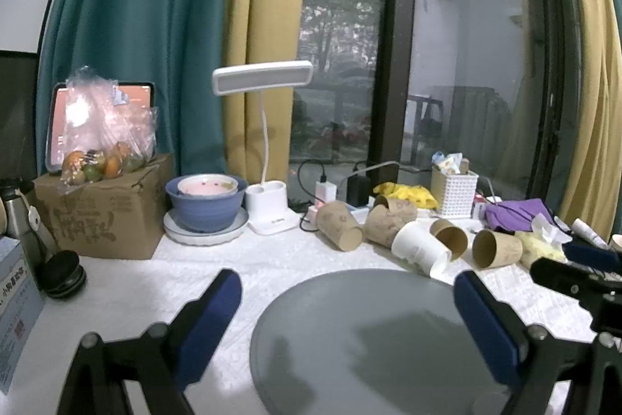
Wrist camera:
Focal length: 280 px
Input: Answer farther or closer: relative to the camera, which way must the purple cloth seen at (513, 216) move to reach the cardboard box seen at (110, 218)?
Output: closer
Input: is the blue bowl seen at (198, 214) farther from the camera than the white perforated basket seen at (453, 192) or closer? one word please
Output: closer
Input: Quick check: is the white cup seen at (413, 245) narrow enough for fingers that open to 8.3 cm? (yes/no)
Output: yes
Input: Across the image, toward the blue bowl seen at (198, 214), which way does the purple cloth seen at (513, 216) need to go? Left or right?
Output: left
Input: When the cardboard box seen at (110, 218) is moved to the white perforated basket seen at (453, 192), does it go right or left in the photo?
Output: right
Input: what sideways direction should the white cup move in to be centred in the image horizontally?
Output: left
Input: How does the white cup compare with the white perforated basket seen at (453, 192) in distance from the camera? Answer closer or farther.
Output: closer
